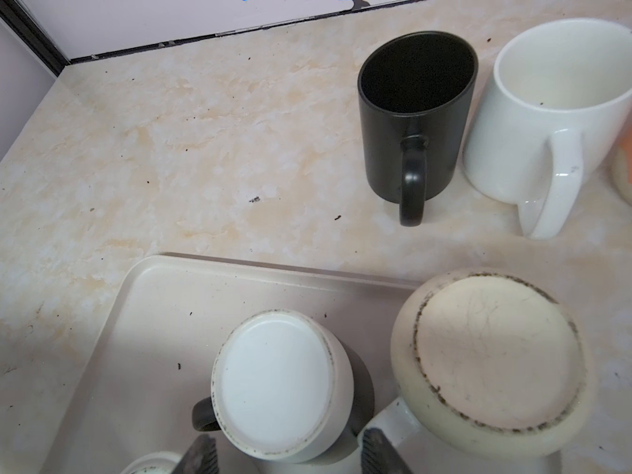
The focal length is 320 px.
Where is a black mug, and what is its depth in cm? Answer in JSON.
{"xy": [417, 75], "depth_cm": 25.9}
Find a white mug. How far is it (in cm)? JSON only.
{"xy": [570, 71], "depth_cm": 23.4}
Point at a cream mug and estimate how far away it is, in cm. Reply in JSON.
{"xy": [489, 355], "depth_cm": 14.1}
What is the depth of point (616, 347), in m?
0.205
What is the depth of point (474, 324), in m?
0.148
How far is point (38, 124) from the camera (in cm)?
58.0
